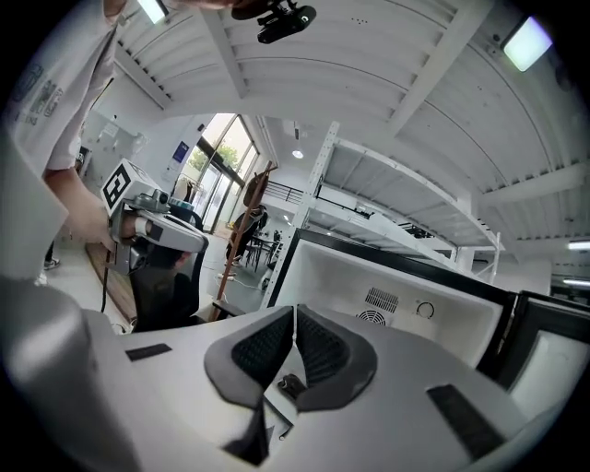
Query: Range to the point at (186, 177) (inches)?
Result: ~112.6 inches
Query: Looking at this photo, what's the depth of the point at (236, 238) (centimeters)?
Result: ~92.5 centimeters
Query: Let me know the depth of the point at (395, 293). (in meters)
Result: ~0.308 meters
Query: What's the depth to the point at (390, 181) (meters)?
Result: ~0.807 meters
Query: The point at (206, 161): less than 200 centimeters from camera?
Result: No
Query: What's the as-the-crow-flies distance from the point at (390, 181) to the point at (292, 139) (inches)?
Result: ~196.5 inches
